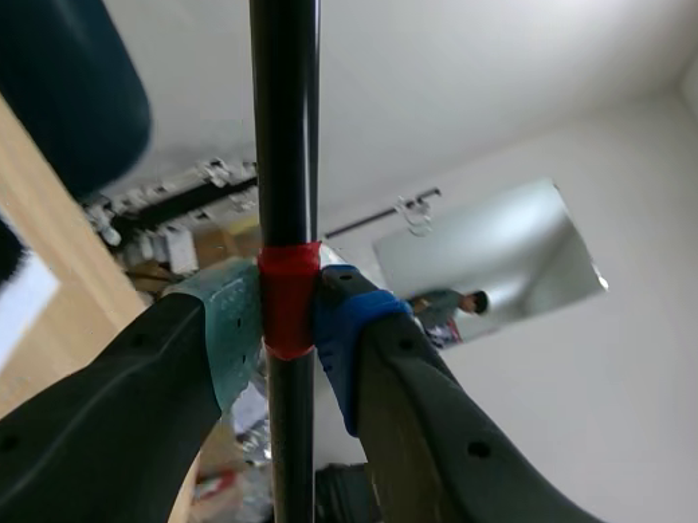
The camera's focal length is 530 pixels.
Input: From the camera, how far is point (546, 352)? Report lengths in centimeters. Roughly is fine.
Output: about 267 cm
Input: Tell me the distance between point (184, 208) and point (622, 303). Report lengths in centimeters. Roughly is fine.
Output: about 216 cm
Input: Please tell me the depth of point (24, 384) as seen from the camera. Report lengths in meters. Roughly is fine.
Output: about 0.39 m
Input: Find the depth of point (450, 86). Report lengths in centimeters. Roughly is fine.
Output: about 216 cm
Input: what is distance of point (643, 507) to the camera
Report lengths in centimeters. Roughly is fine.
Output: about 248 cm
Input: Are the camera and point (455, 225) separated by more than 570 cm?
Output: no
